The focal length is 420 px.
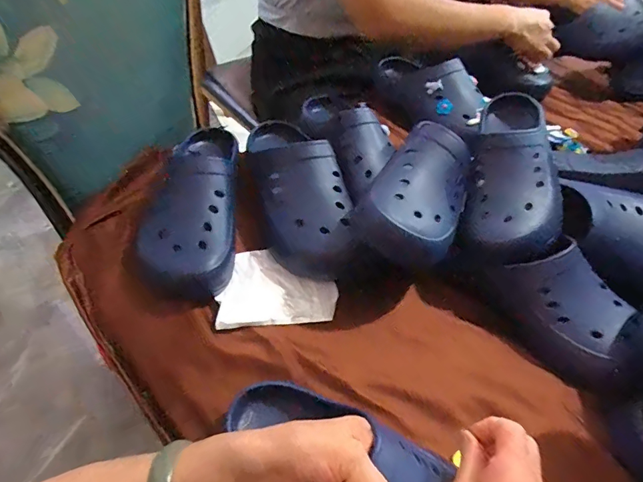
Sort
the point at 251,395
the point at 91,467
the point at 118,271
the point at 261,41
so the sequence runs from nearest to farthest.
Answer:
the point at 91,467
the point at 251,395
the point at 118,271
the point at 261,41

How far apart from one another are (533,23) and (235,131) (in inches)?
44.59

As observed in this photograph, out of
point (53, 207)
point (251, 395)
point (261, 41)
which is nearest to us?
point (251, 395)

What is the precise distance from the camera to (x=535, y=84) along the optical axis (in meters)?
0.848

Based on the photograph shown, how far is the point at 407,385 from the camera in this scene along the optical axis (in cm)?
44.9

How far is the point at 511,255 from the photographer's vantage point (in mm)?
468

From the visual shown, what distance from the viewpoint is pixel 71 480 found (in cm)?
31.8

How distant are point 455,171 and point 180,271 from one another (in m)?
0.340

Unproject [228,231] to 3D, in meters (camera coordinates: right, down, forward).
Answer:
(-0.109, -0.011, 0.495)

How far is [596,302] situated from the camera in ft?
1.482

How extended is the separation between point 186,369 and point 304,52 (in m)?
0.733

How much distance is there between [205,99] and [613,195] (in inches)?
44.39

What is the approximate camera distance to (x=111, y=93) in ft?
2.594

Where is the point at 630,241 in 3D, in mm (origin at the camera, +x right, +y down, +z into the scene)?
(372, 0, 505)

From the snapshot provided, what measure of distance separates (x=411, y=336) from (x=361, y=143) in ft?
0.915

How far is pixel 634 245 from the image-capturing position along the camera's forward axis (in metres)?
0.503

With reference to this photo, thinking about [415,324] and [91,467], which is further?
[415,324]

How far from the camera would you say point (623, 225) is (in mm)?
509

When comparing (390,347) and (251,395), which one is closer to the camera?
(251,395)

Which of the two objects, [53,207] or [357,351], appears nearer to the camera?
[357,351]

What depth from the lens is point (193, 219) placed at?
0.493 metres

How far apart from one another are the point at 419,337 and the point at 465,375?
0.204 feet

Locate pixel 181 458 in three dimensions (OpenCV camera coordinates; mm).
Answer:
(-105, 163, 317)
